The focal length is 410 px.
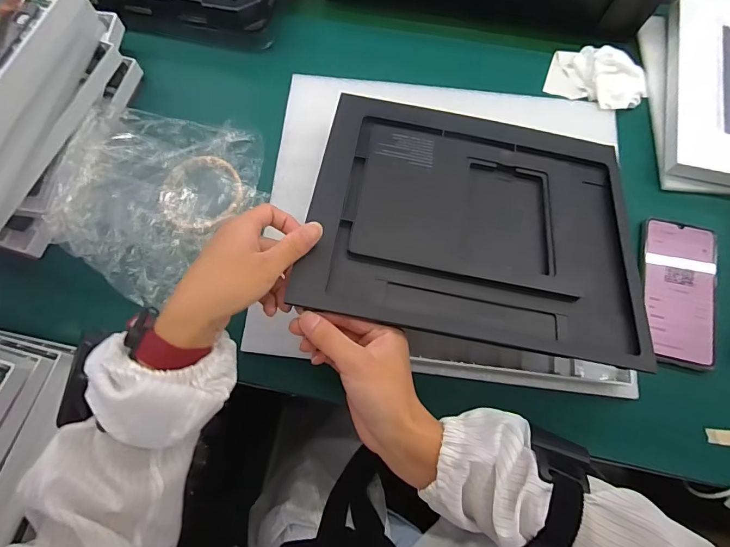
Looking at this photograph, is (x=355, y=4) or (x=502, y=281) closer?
(x=502, y=281)

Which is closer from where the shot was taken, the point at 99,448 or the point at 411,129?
the point at 99,448

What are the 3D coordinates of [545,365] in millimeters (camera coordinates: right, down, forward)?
(170, 86, 383)

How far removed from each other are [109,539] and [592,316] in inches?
15.27

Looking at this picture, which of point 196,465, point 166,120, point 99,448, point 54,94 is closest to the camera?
point 99,448

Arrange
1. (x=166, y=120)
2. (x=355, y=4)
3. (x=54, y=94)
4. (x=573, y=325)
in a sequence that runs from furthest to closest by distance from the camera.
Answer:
(x=355, y=4), (x=166, y=120), (x=54, y=94), (x=573, y=325)

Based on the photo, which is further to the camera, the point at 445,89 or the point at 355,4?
the point at 355,4

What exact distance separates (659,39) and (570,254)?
1.095 feet

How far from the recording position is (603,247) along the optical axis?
37.1 centimetres

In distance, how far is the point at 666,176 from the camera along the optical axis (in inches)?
17.21

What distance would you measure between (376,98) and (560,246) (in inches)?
9.43

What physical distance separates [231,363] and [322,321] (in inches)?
2.93

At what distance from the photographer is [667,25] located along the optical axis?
48.0cm

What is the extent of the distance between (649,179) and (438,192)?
25.6cm

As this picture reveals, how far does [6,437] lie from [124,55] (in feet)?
1.364

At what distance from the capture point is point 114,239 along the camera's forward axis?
1.333 ft

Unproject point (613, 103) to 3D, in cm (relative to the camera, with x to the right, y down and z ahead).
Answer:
(28.2, -19.2, 46.2)

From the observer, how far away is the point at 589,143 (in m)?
0.439

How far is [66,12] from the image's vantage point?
0.348m

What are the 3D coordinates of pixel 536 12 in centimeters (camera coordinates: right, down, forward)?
(22.8, -34.7, 54.2)

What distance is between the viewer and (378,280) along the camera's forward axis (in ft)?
1.104

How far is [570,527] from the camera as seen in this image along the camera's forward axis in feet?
0.864

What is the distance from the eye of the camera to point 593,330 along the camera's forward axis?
0.337 metres
